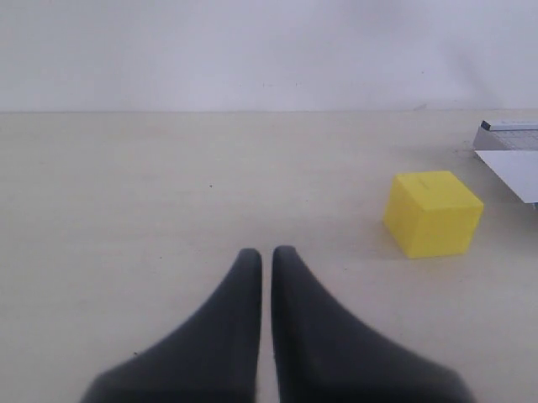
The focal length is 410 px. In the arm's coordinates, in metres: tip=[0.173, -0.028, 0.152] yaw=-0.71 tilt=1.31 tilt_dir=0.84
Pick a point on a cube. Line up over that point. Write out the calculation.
Cube: pixel (432, 214)
Where the gripper would land: below the image
Offset right in the image ≈ 0.154 m
Offset up in the image ≈ 0.202 m
Image right, in the arm's axes = (cos(yaw), sin(yaw)) = (cos(-0.71), sin(-0.71)) = (0.758, -0.652)
Image up, in the arm's axes = (-sin(yaw), cos(yaw)) = (0.652, 0.758)
Move = offset right · image right + offset up · image up = 0.154 · (0.758, -0.652) + 0.202 · (0.652, 0.758) = (0.248, 0.053) m
Goal = tip + move = (0.173, -0.028) + (0.248, 0.053) = (0.421, 0.025) m
Distance to move = √(0.248² + 0.053²) = 0.254 m
Lined up to begin with (within 0.02 m)? 0.254 ≥ 0.02, so no
